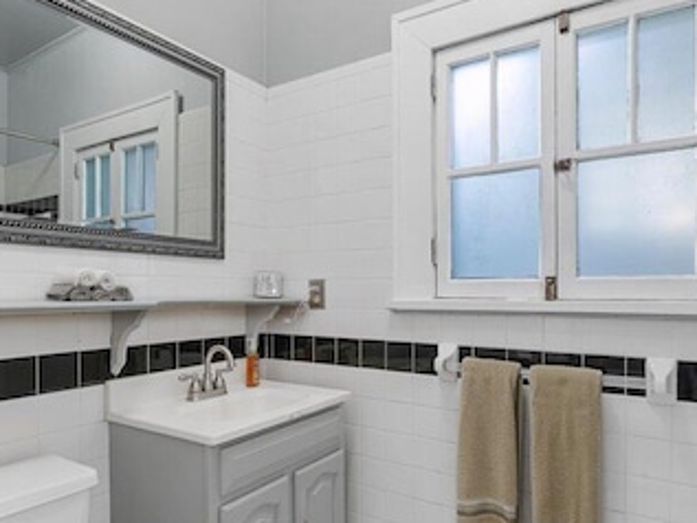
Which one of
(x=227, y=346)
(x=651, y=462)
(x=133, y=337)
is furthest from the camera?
(x=227, y=346)

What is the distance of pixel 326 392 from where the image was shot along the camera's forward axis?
188cm

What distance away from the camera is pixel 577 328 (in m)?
1.50

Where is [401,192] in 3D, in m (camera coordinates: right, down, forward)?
(0.19, -0.23, 1.84)

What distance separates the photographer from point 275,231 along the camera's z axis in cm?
221

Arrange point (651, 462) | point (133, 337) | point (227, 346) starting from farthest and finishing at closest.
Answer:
point (227, 346) > point (133, 337) > point (651, 462)

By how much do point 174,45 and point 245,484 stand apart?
1494 millimetres

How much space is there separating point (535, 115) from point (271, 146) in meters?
1.09

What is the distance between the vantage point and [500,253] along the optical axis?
5.50ft

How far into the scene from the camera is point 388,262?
1.87 metres

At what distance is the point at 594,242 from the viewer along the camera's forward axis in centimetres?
151

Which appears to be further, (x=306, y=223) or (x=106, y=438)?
(x=306, y=223)

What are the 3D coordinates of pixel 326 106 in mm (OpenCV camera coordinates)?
(-78, -592, 2068)

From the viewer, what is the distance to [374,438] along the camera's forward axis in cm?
186

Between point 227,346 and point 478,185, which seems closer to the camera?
point 478,185

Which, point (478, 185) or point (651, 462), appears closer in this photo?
point (651, 462)

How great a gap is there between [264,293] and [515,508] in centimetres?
116

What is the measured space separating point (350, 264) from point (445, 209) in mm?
421

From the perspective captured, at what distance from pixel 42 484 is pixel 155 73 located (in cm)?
131

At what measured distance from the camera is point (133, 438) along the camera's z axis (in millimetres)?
1546

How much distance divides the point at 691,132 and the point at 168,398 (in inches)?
70.8

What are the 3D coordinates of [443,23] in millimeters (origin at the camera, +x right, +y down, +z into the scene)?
(325, -793, 1790)

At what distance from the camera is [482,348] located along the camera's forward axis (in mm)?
1654
